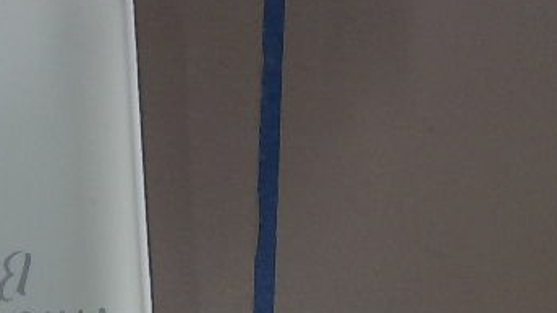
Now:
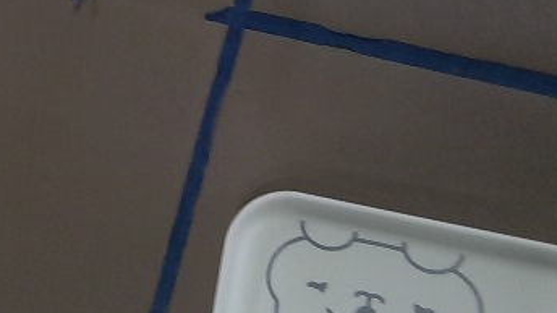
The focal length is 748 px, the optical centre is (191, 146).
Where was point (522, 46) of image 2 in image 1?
out of view
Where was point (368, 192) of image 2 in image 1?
out of view
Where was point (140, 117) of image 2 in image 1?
out of view
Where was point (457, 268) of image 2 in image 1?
out of view
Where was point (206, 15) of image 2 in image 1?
out of view
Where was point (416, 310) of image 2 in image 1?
out of view
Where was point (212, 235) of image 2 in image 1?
out of view
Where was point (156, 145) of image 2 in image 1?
out of view
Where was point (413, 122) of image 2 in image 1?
out of view
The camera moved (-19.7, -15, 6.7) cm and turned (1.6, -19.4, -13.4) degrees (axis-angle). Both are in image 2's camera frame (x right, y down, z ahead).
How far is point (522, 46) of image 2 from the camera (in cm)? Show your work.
Match in image 1: out of view, so can't triangulate
Estimated depth ≈ 35.0 cm
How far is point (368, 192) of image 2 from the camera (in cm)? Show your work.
Match in image 1: out of view, so can't triangulate
Estimated depth ≈ 37.0 cm
